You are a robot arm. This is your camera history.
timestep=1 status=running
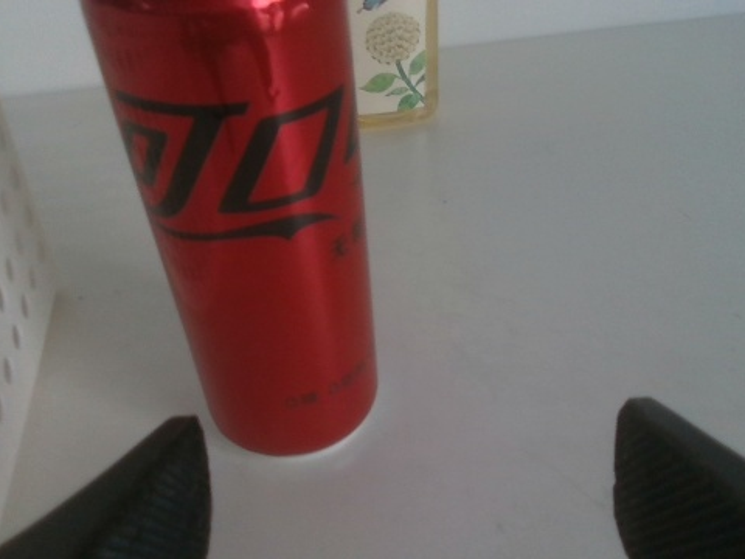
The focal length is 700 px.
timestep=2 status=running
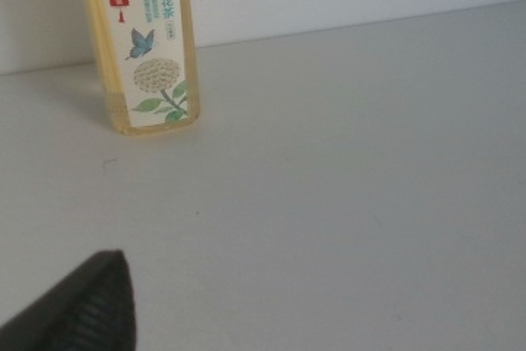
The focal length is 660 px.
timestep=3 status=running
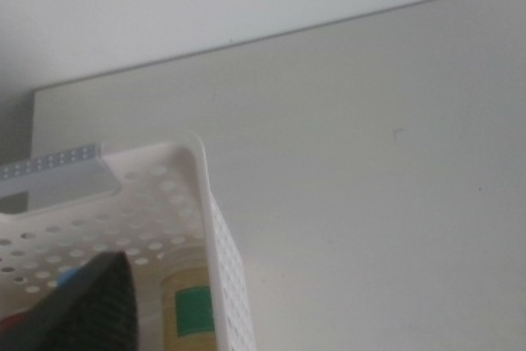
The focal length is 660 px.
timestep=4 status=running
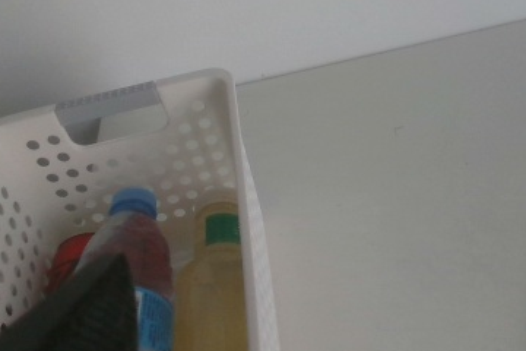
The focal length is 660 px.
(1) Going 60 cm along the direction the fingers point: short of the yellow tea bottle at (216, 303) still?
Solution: nope
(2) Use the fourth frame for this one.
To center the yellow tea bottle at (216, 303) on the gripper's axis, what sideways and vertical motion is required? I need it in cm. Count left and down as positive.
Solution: [+6.5, +17.8]
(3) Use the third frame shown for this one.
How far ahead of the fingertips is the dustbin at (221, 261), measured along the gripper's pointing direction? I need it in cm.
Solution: 17.5
